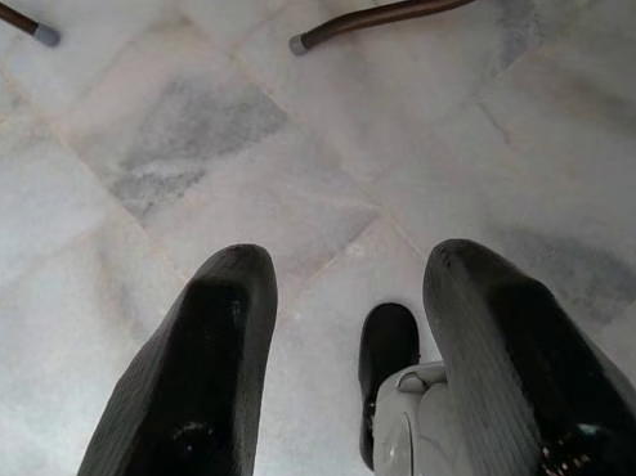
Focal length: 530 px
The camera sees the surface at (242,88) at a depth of 27.2 inches.
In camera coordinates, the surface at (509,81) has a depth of 26.2 inches.
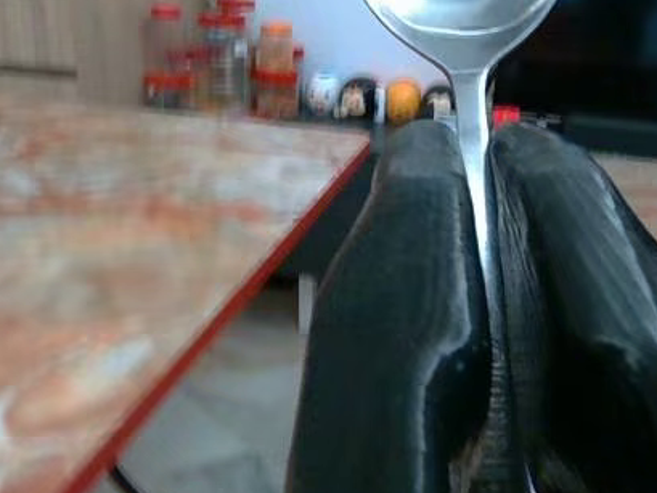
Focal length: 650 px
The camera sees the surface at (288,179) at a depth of 29.3 inches.
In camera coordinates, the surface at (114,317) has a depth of 17.6 inches.
